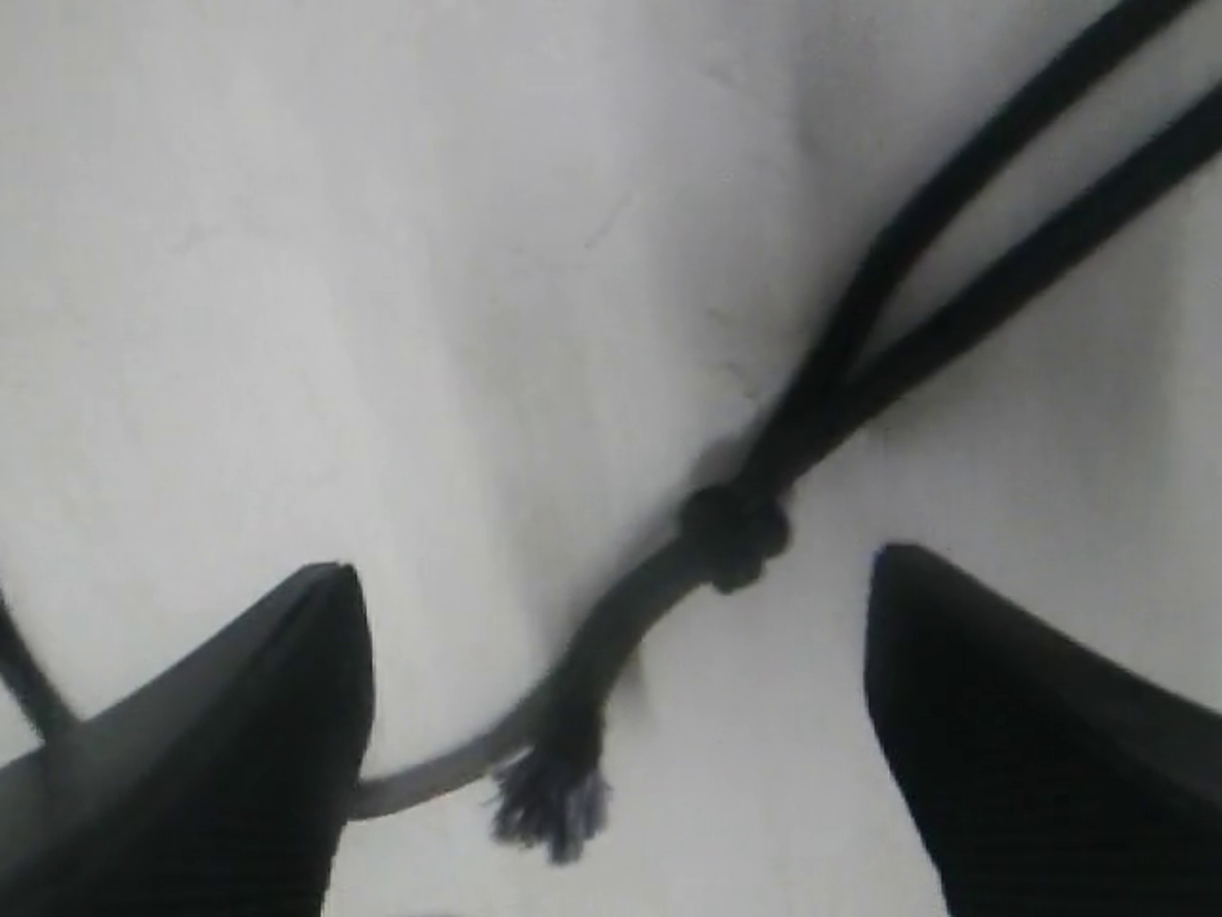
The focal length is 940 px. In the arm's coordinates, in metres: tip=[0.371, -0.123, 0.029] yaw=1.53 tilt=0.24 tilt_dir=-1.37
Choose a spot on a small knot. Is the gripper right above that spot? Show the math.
Small knot: at (730, 537)
Spot straight below the gripper: (687, 472)
Gap right in the picture ~ 0.009 m
Gap up in the picture ~ -0.009 m
Picture right, in the arm's axes = (cos(yaw), sin(yaw)) = (cos(1.53), sin(1.53)) = (0.041, 0.999)
Picture up, in the arm's axes = (-sin(yaw), cos(yaw)) = (-0.999, 0.041)
Move = gap right * picture right + gap up * picture up = 0.009 * (0.041, 0.999) + (-0.009) * (-0.999, 0.041) = (0.009, 0.009) m
Goal = tip + move = (0.371, -0.123) + (0.009, 0.009) = (0.380, -0.114) m
Distance to move = sqrt(0.009**2 + 0.009**2) = 0.013 m
Lined up (within 0.02 m)? 0.013 < 0.02, so yes
